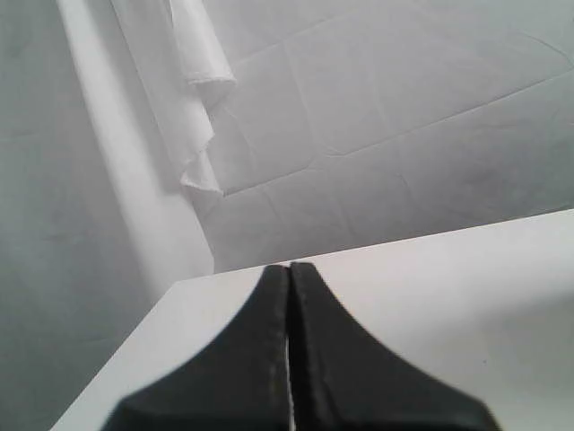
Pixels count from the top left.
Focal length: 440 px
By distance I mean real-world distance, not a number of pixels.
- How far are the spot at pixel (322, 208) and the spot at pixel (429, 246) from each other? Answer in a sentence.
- The distance is about 262 mm.
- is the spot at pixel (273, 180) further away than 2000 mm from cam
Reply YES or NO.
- NO.
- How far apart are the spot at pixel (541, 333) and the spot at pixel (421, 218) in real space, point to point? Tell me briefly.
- 399 mm or so.
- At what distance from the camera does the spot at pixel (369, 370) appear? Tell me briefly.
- Depth: 67 mm.
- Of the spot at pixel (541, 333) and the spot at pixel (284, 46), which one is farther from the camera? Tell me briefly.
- Farther: the spot at pixel (284, 46)
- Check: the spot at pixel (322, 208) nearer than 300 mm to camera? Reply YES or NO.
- NO.
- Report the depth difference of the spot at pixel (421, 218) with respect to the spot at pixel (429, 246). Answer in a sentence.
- It's 214 mm deeper.
